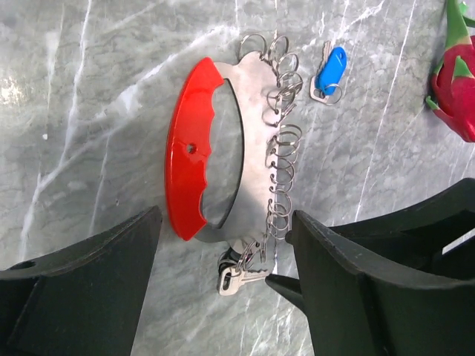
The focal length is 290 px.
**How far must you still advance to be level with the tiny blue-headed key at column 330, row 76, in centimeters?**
Approx. 14.9 cm.

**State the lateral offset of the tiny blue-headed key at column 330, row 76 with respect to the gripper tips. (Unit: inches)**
It comes to 3.4 in to the right.

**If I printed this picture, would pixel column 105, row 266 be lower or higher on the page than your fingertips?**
In the picture, pixel column 105, row 266 appears lower than the fingertips.

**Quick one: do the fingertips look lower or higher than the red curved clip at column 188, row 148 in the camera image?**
In the camera image, the fingertips appear lower than the red curved clip at column 188, row 148.

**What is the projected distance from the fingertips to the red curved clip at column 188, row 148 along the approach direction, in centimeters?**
About 5.2 cm.

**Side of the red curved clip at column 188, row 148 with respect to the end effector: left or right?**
Pretty sure it's left.

